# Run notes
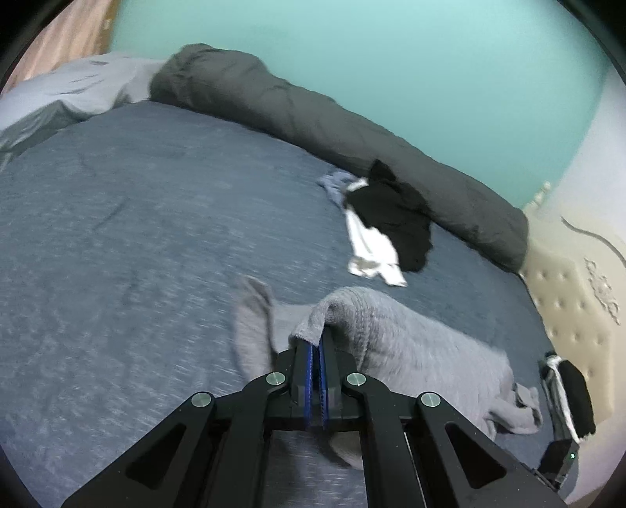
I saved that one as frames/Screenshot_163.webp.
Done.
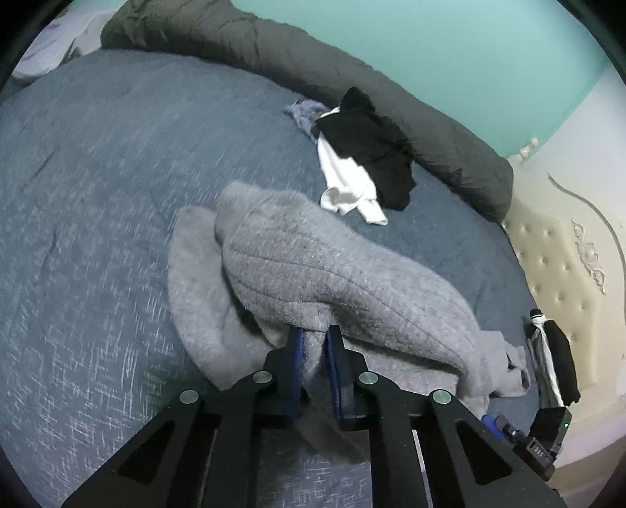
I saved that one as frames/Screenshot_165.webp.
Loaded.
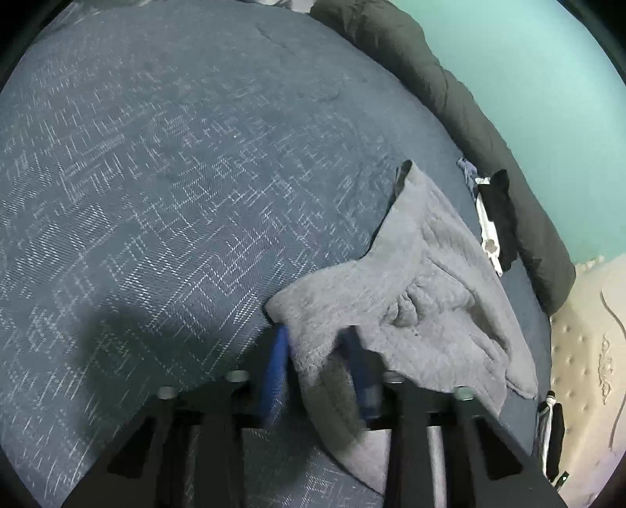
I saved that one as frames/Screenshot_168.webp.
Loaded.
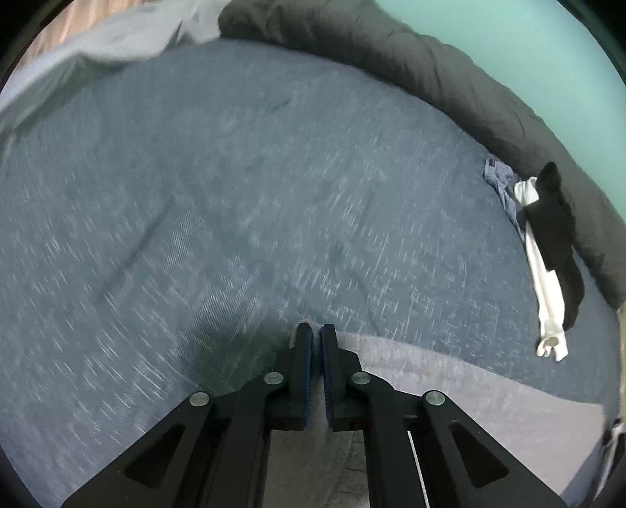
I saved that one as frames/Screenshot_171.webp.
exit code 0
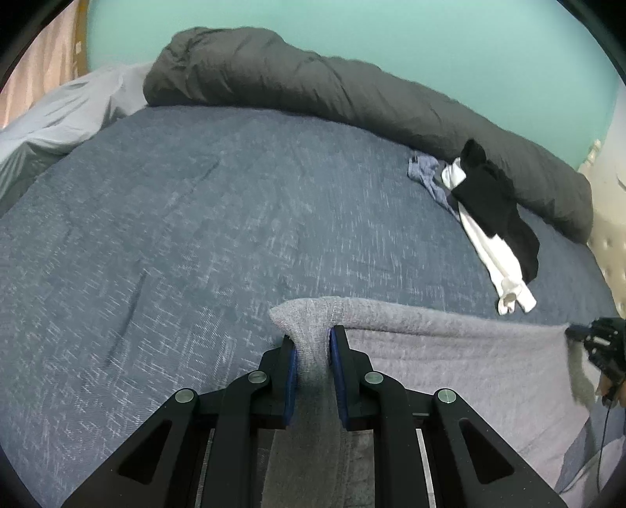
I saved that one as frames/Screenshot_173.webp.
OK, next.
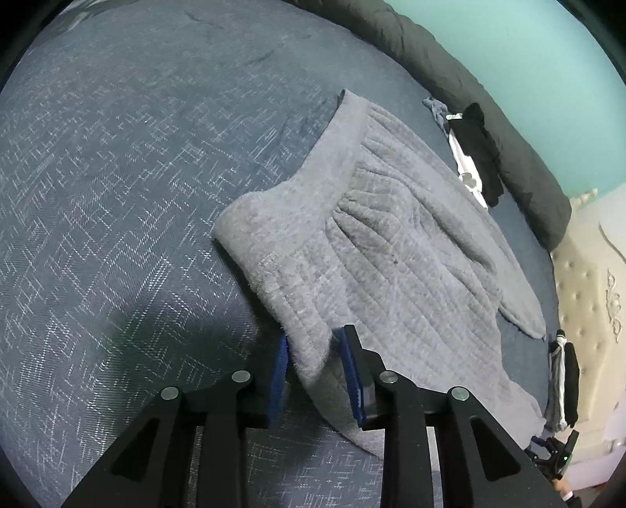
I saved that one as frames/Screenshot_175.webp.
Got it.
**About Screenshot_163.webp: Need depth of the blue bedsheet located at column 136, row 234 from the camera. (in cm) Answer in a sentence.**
The blue bedsheet located at column 136, row 234 appears at a camera distance of 26.9 cm.

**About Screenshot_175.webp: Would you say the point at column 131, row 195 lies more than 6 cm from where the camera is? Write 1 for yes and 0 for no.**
1

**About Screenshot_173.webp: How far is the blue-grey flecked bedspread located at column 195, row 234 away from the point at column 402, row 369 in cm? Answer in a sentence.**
A string stretched from the blue-grey flecked bedspread located at column 195, row 234 to the point at column 402, row 369 would measure 22.8 cm.

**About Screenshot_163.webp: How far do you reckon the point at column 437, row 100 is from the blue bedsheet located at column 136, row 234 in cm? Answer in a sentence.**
The Euclidean distance from the point at column 437, row 100 to the blue bedsheet located at column 136, row 234 measures 118.5 cm.

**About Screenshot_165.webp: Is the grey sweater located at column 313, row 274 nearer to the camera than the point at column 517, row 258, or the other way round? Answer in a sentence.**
Of the point at column 517, row 258 and the grey sweater located at column 313, row 274, the camera is closer to the grey sweater located at column 313, row 274.

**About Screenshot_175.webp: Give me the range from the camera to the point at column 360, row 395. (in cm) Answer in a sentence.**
Looking through the camera, the point at column 360, row 395 is about 7.1 cm away.

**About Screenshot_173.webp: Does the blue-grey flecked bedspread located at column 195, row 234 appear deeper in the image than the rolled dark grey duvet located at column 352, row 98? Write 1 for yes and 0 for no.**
0

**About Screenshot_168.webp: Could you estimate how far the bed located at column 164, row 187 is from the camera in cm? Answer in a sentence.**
Looking through the camera, the bed located at column 164, row 187 is about 11.5 cm away.

